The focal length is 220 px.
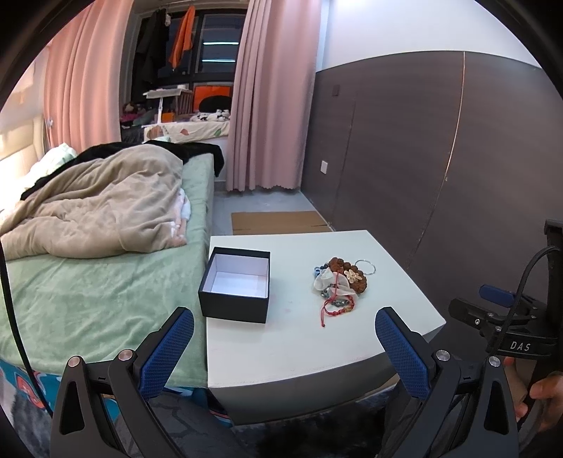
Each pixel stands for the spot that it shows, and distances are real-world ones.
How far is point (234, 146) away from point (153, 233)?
1391 millimetres

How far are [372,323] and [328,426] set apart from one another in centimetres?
44.8

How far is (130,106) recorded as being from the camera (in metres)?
1.66

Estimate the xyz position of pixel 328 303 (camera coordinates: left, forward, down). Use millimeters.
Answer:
(-79, 367, 103)

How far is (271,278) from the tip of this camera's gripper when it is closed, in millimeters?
288

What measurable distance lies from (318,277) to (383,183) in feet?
2.61

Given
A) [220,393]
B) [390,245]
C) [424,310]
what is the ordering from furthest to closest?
[390,245], [424,310], [220,393]

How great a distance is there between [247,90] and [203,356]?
1719 millimetres

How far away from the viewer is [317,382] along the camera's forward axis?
0.29 metres

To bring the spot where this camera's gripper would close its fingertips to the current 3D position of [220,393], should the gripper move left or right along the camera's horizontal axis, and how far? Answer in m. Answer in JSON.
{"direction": "left", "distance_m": 0.086}

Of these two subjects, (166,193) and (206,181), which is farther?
(206,181)

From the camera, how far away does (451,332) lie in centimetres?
57.8

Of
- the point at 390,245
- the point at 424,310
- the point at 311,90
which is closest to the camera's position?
the point at 424,310

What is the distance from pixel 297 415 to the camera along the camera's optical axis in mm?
496

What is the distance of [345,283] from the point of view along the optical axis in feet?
1.24

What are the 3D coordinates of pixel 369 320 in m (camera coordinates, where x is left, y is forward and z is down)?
(-0.153, 0.344, 0.134)

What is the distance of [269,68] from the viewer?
4.249 ft

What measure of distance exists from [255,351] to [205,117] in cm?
192.0

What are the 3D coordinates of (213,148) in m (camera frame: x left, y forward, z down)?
(0.480, 1.325, -0.661)

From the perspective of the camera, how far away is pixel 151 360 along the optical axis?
2.52 inches

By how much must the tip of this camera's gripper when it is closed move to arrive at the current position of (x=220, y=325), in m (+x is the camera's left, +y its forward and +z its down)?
(0.098, 0.181, 0.090)

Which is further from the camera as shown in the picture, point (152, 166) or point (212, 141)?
point (212, 141)

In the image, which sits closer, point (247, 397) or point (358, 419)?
point (247, 397)

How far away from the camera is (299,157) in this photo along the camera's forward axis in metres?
1.80

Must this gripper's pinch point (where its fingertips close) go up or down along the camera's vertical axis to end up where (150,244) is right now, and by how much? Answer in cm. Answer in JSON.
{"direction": "up", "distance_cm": 3.6}

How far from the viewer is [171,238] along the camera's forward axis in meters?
0.46

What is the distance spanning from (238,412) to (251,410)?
0.03 metres
